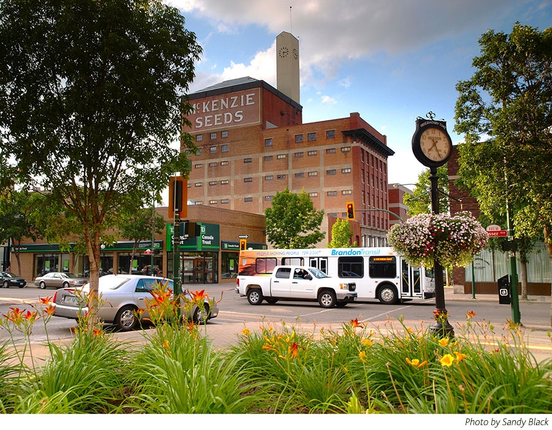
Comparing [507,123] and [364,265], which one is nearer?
[507,123]

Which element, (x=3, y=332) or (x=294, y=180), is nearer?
(x=3, y=332)

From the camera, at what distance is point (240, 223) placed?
51875 millimetres

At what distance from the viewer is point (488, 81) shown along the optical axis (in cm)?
1237

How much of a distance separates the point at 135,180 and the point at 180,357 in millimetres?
5086

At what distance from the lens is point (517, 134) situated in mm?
11867

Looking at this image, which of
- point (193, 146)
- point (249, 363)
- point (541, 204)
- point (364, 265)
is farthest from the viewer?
point (364, 265)

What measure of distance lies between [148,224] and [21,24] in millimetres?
36666

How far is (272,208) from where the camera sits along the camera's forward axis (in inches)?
2092

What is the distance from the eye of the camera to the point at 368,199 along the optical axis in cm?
6694

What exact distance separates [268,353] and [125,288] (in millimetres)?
8666

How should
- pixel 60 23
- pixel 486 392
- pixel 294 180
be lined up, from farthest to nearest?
1. pixel 294 180
2. pixel 60 23
3. pixel 486 392

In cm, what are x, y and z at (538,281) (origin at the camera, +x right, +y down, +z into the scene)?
(1487, 379, 2591)

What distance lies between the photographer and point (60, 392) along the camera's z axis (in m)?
3.62

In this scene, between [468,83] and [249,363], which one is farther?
[468,83]

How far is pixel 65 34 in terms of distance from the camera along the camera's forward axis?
301 inches

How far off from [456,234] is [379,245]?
6327 centimetres

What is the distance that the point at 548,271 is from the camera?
2558 cm

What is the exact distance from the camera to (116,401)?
4445 mm

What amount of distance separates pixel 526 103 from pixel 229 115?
205 feet

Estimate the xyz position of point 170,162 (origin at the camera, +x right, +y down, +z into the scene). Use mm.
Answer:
(-2056, -1019, 8930)

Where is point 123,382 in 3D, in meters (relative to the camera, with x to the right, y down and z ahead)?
(-1.59, 1.75, 4.78)

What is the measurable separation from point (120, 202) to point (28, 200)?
177cm
